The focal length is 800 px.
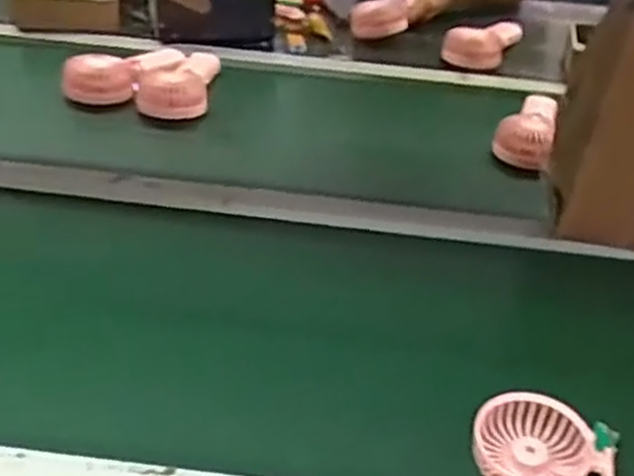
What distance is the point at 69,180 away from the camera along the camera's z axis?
33.61 inches

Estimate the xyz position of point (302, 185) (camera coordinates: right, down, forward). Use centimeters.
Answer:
(-1.9, -7.0, 107.1)

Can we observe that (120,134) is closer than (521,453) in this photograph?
No

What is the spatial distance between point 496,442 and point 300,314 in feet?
1.10

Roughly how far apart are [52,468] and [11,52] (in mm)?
802

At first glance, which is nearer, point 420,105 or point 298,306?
point 298,306

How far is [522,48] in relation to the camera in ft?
4.24

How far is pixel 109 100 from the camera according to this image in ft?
3.32

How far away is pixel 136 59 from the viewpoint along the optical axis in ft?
3.46

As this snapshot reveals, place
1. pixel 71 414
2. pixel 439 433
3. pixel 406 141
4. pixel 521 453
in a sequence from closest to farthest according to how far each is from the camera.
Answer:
pixel 521 453 → pixel 71 414 → pixel 439 433 → pixel 406 141

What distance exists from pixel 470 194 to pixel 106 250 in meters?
0.45

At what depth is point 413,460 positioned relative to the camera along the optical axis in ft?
3.02

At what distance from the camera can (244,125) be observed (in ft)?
3.48

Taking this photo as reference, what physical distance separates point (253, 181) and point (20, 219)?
12.85 inches

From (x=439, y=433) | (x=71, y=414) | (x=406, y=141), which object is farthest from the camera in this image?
(x=406, y=141)

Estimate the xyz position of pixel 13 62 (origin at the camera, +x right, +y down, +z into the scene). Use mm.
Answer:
(-441, -254, 1199)

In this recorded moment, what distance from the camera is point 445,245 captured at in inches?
35.58

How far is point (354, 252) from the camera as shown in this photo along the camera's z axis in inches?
35.19

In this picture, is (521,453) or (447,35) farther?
(447,35)

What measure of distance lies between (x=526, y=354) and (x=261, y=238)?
353 mm

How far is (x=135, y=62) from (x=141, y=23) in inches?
5.75

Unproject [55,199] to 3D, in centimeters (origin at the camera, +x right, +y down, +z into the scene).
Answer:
(-27.2, -4.0, 85.1)

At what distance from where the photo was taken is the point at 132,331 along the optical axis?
86.1cm
